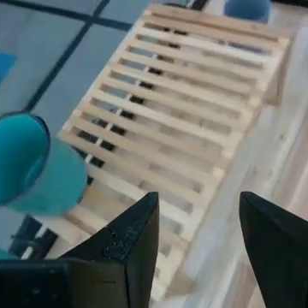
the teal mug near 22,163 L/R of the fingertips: Left.
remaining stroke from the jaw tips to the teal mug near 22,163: 21.7 cm.
